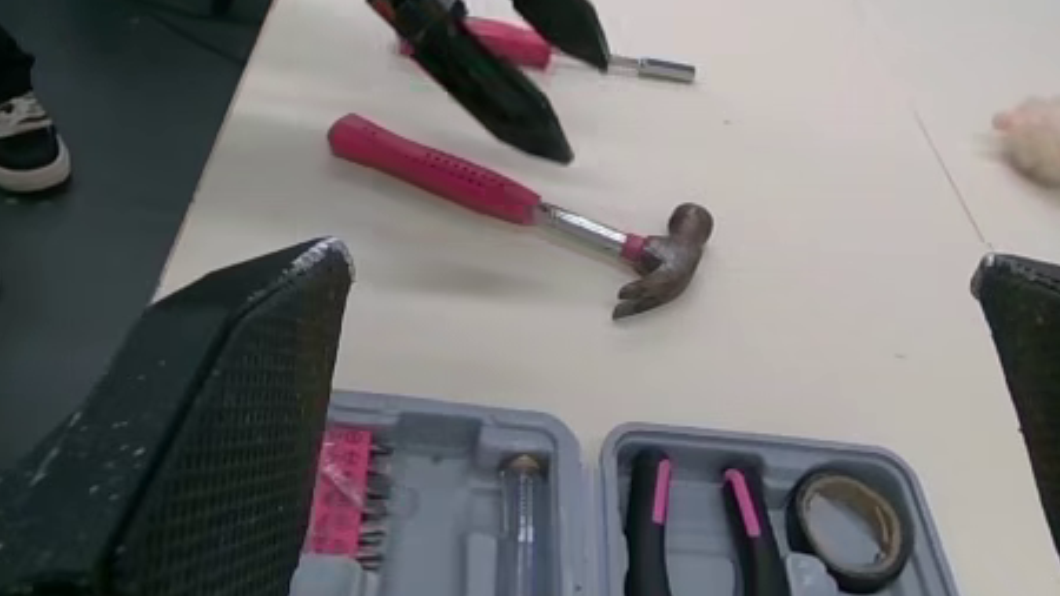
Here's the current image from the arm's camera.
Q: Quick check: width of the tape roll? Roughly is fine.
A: 44 mm
